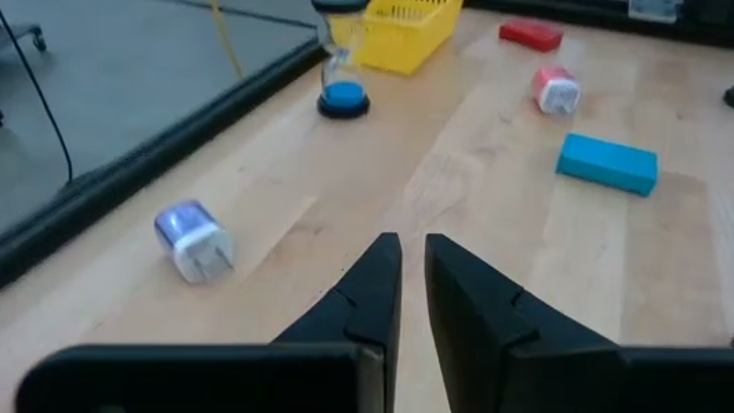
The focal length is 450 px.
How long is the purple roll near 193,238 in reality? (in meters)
Approximately 0.047 meters.
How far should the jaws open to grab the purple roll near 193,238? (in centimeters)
Approximately 2.9 centimeters.
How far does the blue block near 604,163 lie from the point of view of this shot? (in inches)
Approximately 12.0 inches.
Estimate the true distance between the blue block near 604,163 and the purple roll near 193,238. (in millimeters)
Approximately 265 millimeters.
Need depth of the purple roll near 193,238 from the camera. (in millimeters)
Approximately 232 millimeters.
